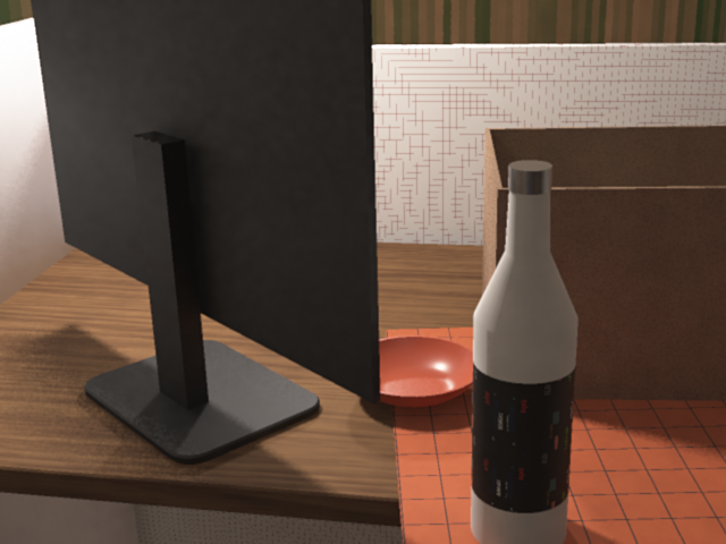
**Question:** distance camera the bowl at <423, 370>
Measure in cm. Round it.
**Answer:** Approx. 106 cm

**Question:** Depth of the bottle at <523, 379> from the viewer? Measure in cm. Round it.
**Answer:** Approx. 71 cm

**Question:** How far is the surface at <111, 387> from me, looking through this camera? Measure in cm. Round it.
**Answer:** Approx. 103 cm

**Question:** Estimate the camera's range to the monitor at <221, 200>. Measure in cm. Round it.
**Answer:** Approx. 88 cm

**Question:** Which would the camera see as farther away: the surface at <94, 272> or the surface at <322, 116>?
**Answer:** The surface at <94, 272>

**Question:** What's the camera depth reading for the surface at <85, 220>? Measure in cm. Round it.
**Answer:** Approx. 112 cm

